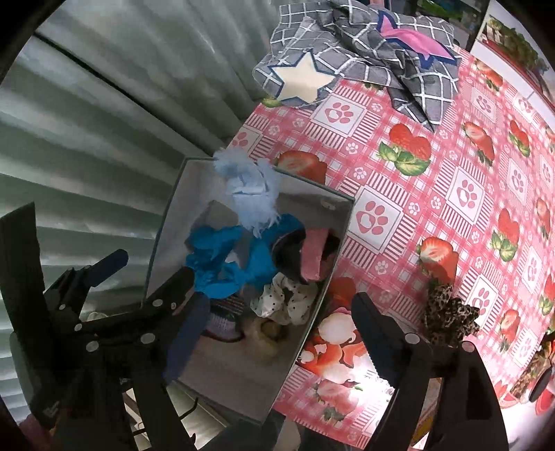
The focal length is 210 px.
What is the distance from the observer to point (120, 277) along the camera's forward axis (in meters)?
0.692

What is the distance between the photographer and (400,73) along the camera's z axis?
233 millimetres

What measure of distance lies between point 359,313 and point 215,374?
26.6 centimetres

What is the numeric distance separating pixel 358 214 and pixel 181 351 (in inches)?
10.37

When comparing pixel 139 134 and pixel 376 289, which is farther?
pixel 139 134

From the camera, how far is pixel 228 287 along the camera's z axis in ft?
0.779

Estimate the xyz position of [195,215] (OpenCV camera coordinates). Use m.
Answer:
(-0.115, -0.028, 0.282)

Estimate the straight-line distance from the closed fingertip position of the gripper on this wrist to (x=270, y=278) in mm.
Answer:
120

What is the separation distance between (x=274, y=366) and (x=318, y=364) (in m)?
0.082

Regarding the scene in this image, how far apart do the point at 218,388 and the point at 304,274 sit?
0.661 ft

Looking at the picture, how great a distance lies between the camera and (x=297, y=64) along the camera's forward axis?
0.885ft

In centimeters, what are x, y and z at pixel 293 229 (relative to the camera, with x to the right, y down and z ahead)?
(1.8, -0.7, 24.6)

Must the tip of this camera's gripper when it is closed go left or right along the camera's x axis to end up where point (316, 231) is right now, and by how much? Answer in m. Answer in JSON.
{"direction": "right", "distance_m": 0.038}

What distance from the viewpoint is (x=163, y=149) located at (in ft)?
2.013

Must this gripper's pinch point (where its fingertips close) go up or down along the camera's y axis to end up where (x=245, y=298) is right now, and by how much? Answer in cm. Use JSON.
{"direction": "down", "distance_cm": 4.5}

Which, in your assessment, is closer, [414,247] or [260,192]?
[260,192]

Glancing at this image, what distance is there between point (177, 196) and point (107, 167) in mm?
447

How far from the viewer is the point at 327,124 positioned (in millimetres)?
293

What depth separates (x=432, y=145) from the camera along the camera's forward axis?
252 millimetres

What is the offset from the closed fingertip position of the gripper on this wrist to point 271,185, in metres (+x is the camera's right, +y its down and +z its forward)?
(-0.007, -0.081, 0.058)

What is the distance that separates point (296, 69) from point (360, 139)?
161 millimetres

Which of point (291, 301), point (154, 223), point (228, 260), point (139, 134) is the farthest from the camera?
point (154, 223)

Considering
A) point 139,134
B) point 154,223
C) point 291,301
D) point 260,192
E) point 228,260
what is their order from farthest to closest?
1. point 154,223
2. point 139,134
3. point 228,260
4. point 291,301
5. point 260,192

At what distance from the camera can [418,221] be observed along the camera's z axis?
0.831 ft

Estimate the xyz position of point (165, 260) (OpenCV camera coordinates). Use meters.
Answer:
(-0.147, 0.032, 0.250)

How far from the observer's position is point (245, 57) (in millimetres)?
648
